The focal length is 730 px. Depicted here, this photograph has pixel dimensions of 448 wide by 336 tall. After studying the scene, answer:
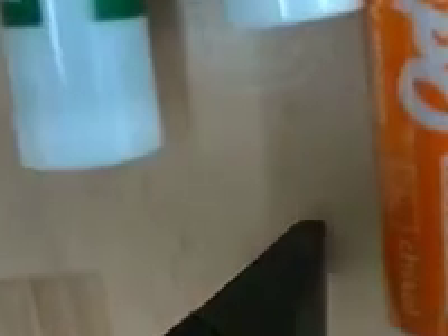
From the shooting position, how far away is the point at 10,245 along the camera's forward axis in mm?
116

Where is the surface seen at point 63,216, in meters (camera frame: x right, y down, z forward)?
(-0.023, 0.007, 0.113)

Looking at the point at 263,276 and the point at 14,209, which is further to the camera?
the point at 14,209

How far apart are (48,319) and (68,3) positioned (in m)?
0.053

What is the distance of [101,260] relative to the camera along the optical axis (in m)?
0.114

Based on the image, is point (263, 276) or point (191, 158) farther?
point (191, 158)

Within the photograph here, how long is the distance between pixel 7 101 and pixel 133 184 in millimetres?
21

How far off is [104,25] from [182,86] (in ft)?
0.061

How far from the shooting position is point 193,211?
0.109 meters

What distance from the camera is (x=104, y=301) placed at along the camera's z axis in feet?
0.378

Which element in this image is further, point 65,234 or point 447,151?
point 65,234

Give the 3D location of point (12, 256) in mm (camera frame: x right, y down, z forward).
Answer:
(-30, 13, 116)

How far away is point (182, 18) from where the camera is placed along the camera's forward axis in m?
0.102

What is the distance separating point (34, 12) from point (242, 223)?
0.040m

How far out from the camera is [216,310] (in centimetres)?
7.8

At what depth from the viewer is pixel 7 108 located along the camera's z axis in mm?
110

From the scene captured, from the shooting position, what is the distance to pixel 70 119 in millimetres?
92

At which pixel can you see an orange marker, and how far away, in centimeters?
[433, 72], 8.2 centimeters
